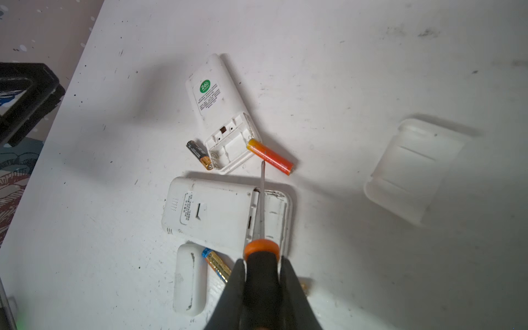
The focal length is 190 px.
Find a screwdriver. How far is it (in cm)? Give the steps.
Location: (261, 249)
Opposite edges: (246, 244), (278, 246)
Apparent size = √((278 − 246)² + (246 − 244)²) = 32 px
Actual size ≈ 1.5 cm
Distance from the camera = focal length × actual size ÷ apparent size = 190 × 1.5 ÷ 32 = 8.9 cm
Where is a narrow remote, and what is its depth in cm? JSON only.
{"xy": [217, 99], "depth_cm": 18.7}
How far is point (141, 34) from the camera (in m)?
0.35
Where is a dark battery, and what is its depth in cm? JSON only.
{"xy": [200, 154], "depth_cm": 19.2}
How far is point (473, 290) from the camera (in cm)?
9.6
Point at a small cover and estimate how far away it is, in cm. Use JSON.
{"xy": [189, 278], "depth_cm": 16.6}
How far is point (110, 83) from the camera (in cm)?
36.0
